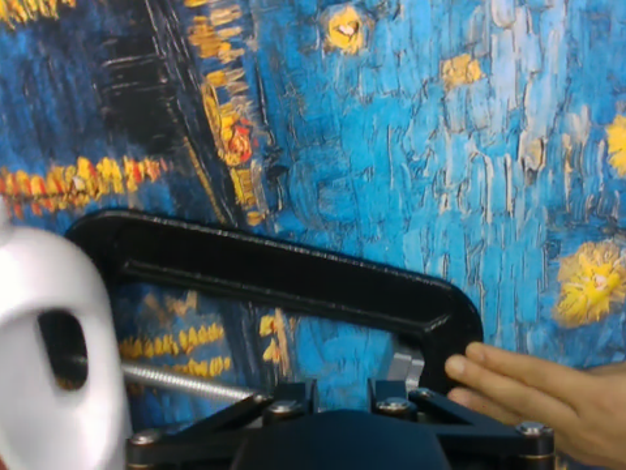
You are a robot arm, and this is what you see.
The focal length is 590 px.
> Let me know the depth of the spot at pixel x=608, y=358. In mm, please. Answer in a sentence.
The camera sees the spot at pixel x=608, y=358 at a depth of 423 millimeters.
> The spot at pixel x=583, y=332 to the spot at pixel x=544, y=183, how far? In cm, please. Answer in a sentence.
The 3D distance between the spot at pixel x=583, y=332 and the spot at pixel x=544, y=183 comes to 12.1 centimeters.
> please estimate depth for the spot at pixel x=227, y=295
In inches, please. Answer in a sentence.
Measured from the camera, the spot at pixel x=227, y=295 is 16.2 inches away.
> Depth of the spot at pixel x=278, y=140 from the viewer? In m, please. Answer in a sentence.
The z-distance from the camera to the spot at pixel x=278, y=140 is 0.367 meters.
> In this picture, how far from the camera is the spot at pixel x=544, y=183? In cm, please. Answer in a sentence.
The distance between the lens and the spot at pixel x=544, y=183 is 37.1 centimeters.
